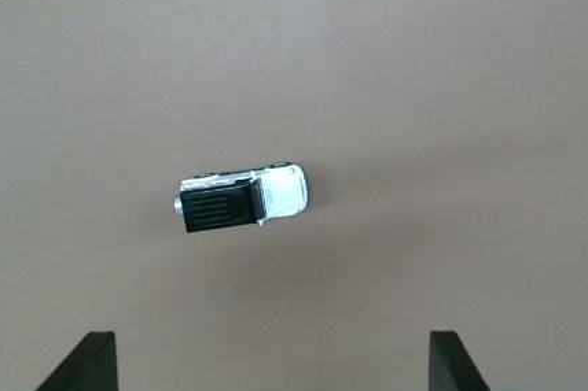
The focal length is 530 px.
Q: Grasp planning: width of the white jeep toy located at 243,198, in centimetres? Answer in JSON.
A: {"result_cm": 5.2}
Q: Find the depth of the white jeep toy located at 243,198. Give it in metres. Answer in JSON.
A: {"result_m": 0.519}
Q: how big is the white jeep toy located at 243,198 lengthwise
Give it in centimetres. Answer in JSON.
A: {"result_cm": 13.3}
